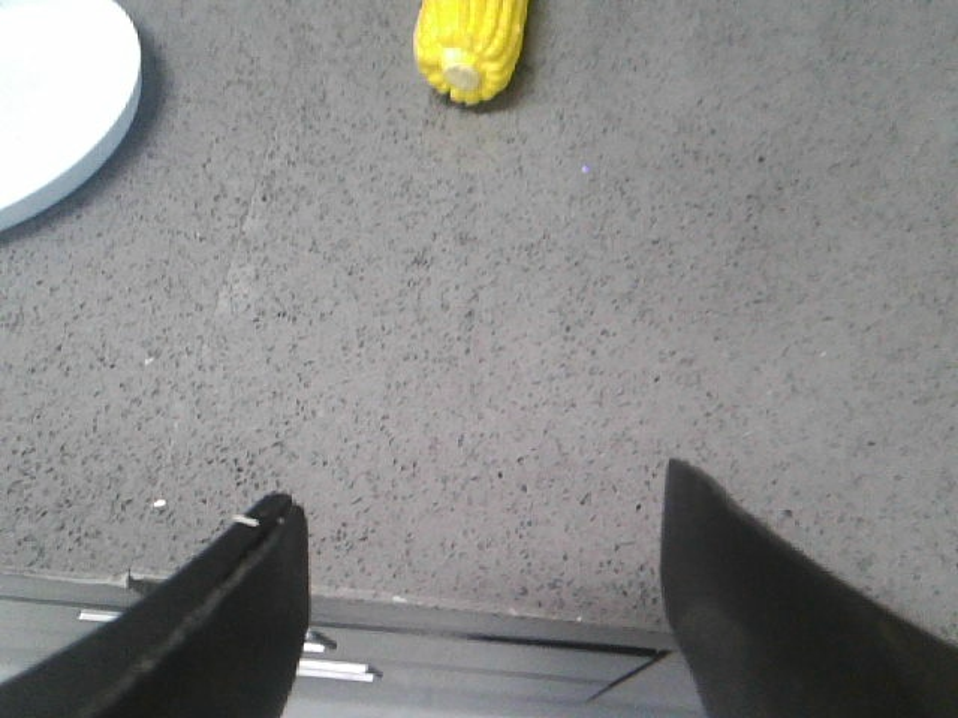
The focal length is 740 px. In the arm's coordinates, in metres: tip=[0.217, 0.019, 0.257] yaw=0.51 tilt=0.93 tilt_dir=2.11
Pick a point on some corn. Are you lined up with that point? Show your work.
Corn: pixel (467, 41)
Spot straight below the gripper: (512, 687)
Gap right in the picture: about -0.009 m
Gap up in the picture: about 0.267 m
Picture right, in the arm's axes = (cos(yaw), sin(yaw)) = (cos(0.51), sin(0.51)) = (0.873, 0.488)
Picture up, in the arm's axes = (-sin(yaw), cos(yaw)) = (-0.488, 0.873)
Move = gap right * picture right + gap up * picture up = -0.009 * (0.873, 0.488) + 0.267 * (-0.488, 0.873) = (-0.138, 0.229) m
Target = tip + move = (0.217, 0.019) + (-0.138, 0.229) = (0.079, 0.248) m
Length of the move = sqrt((-0.138)^2 + 0.229^2) = 0.267 m
Lined up (within 0.02 m)? 0.267 >= 0.02, so no
